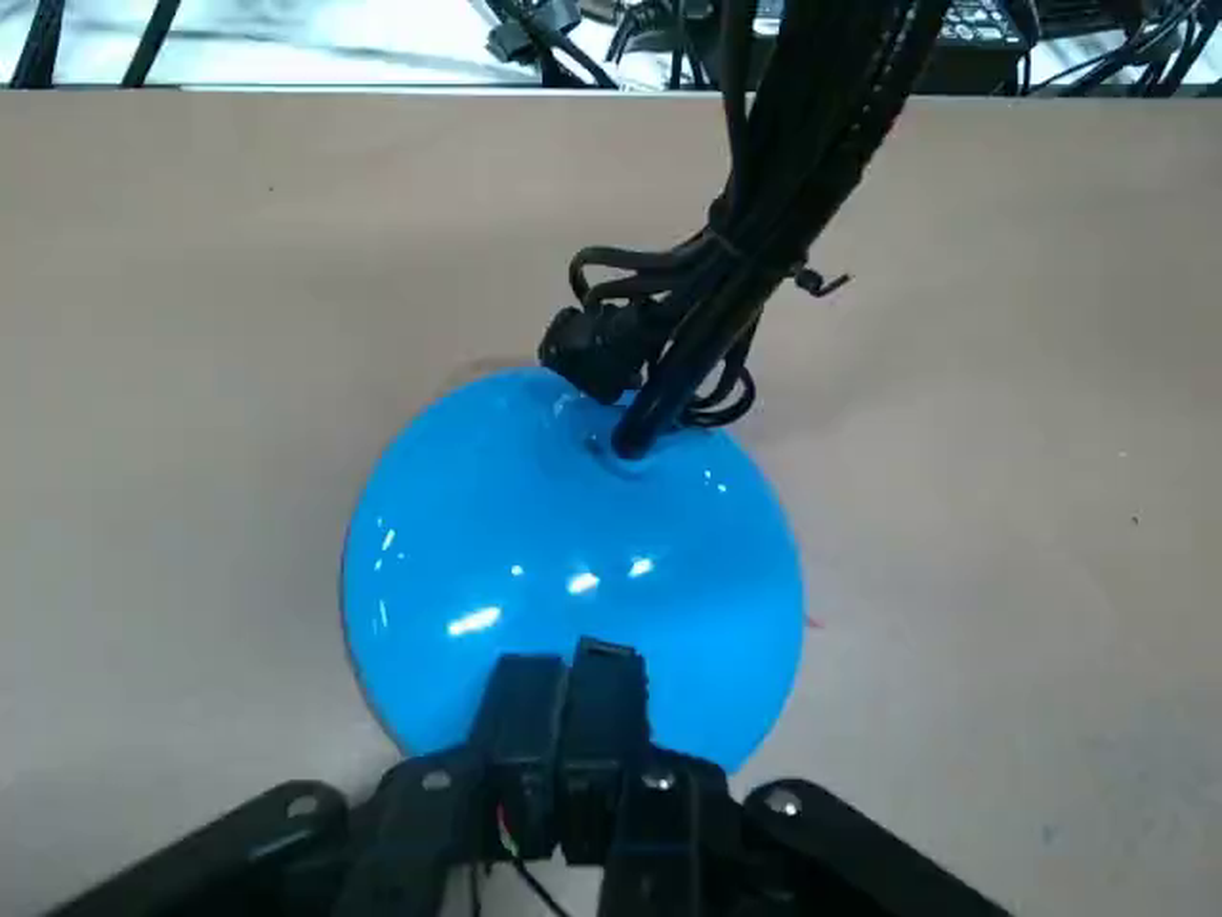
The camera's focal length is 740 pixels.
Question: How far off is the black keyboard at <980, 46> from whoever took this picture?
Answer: approximately 38 cm

